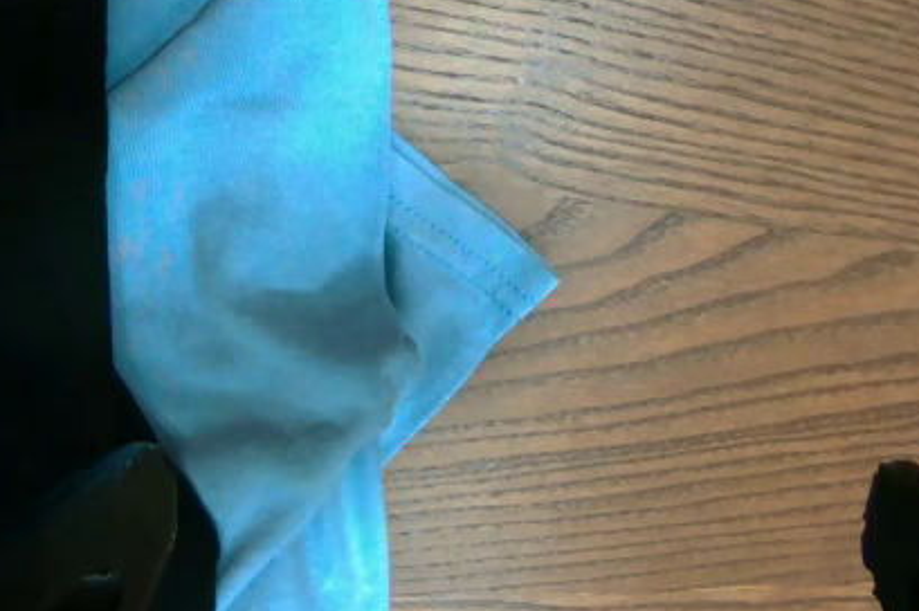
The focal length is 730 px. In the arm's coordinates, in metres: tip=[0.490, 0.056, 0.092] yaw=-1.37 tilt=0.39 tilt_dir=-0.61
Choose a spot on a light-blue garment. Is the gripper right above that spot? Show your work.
Light-blue garment: pixel (324, 284)
Where the gripper would land: (416, 298)
Error right in the image: about -0.022 m
Error up in the image: about 0.008 m
Image right, in the arm's axes = (cos(yaw), sin(yaw)) = (cos(-1.37), sin(-1.37)) = (0.199, -0.980)
Image up, in the arm's axes = (-sin(yaw), cos(yaw)) = (0.980, 0.199)
Move = error right * image right + error up * image up = -0.022 * (0.199, -0.980) + 0.008 * (0.980, 0.199) = (0.003, 0.023) m
New position = tip + move = (0.490, 0.056) + (0.003, 0.023) = (0.493, 0.079) m
Distance to move = sqrt(0.003^2 + 0.023^2) = 0.023 m
Lined up (within 0.02 m)? 0.023 >= 0.02, so no
